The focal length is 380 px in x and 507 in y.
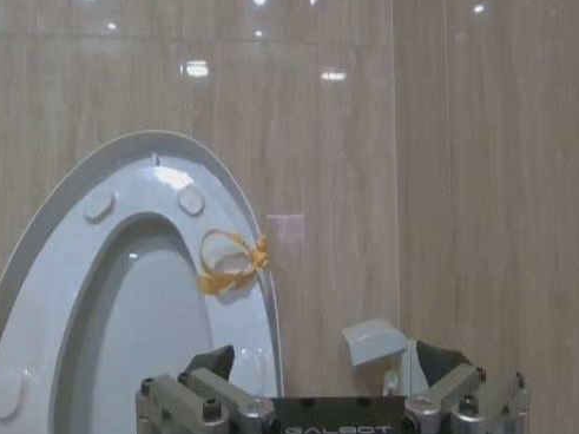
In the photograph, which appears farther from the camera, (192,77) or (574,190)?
(192,77)

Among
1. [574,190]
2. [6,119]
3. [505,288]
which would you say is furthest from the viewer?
[6,119]

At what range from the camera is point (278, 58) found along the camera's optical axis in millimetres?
838

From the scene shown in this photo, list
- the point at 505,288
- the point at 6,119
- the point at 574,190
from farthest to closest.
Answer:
the point at 6,119 > the point at 505,288 > the point at 574,190

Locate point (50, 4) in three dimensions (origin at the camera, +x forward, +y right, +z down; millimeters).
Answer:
(812, -478, -319)

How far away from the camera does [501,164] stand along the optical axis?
45.3cm

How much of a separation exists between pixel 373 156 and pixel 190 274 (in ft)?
1.540

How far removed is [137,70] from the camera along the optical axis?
813mm

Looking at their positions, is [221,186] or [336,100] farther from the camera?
[336,100]

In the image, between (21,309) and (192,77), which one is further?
(192,77)

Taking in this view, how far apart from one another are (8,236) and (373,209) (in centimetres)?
71.6

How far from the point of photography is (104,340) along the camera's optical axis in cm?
50.5

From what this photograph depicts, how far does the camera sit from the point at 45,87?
0.794m

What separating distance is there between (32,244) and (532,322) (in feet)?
1.996

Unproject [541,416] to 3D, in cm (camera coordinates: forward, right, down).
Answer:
(37.1, 25.8, 15.3)

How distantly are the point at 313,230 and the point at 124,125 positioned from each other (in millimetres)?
412

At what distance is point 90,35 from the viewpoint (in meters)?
0.812

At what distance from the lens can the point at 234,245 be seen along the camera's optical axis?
49.4 centimetres

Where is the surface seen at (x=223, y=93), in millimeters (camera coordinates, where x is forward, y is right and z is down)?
(822, -137, -192)

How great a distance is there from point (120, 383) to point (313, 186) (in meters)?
0.464

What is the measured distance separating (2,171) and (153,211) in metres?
0.460

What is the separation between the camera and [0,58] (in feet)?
2.604

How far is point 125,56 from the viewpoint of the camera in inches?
32.04
